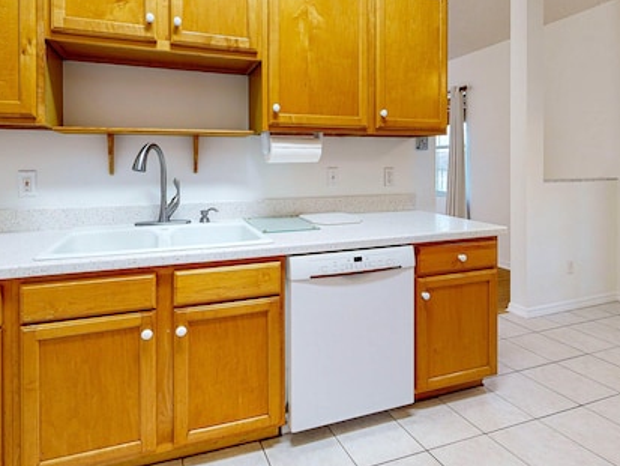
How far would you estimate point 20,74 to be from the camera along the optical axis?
55.3 inches

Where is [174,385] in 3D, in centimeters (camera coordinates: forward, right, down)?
(144, -49, 54)

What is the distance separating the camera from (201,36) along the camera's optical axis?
1660 mm

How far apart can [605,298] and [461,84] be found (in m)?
2.94

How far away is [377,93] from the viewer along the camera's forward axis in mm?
2052

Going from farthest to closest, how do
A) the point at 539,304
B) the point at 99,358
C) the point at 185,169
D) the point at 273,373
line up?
the point at 539,304, the point at 185,169, the point at 273,373, the point at 99,358

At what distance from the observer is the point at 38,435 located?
1.27 metres

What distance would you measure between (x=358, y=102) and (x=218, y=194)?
2.73ft

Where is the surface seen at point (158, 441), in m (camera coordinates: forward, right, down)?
(1.44, -0.54, 0.74)

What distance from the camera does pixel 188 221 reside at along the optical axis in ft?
6.38

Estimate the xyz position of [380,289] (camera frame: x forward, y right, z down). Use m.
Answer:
(1.77, 0.28, 0.23)

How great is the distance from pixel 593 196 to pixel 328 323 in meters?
3.01

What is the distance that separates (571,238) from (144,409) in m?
3.39

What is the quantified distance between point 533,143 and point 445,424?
7.37ft

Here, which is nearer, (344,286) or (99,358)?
(99,358)

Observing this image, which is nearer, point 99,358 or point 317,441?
point 99,358

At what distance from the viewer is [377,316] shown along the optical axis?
5.82 ft

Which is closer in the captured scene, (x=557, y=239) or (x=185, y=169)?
(x=185, y=169)

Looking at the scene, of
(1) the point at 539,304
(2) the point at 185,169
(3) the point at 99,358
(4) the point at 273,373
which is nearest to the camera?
(3) the point at 99,358

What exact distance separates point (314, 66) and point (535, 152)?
6.91 feet

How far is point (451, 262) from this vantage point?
1.94 metres

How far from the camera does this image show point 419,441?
1781mm

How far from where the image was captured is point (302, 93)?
74.3 inches
